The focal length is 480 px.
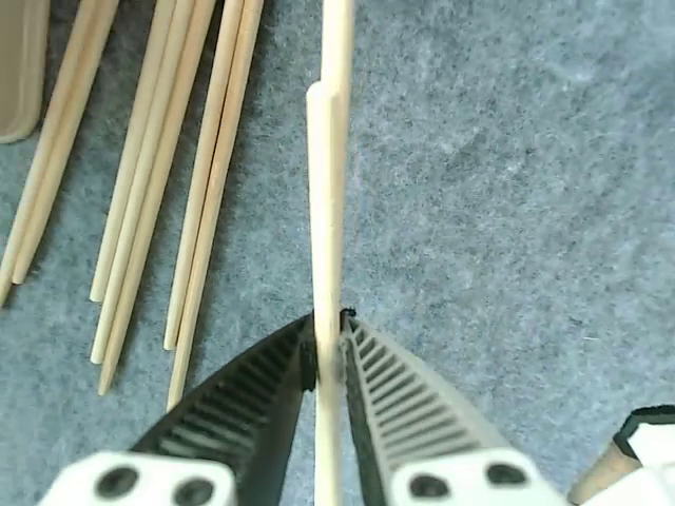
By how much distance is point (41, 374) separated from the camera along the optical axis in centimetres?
21.5

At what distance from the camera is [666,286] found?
0.159m

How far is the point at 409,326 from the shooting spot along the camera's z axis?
6.99 inches

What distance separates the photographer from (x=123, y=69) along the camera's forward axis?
160mm

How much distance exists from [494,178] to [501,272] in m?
0.033

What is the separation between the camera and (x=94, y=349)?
19.8 cm

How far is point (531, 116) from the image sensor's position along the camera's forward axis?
146mm

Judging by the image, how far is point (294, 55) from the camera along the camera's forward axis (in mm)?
151

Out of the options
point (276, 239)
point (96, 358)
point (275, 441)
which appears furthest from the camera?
point (96, 358)

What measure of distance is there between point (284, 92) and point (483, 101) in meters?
0.063

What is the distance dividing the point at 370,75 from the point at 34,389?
20.3cm

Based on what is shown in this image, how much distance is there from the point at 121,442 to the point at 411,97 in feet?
0.647

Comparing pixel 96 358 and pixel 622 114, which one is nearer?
pixel 622 114

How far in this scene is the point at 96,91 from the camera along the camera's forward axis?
0.165 meters

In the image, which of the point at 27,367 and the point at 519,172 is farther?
the point at 27,367

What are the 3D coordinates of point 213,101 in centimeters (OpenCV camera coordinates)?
(-4.0, -4.9, 15.5)

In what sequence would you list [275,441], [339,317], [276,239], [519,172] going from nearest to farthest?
[275,441] → [339,317] → [519,172] → [276,239]

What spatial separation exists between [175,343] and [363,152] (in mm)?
109

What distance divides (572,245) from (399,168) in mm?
63

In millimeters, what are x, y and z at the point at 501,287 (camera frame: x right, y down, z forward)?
(58, 12, 167)

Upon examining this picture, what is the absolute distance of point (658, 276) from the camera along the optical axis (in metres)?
0.158

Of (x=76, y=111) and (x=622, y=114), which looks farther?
(x=76, y=111)

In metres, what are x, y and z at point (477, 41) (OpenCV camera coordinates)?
(0.041, -0.062, 0.141)
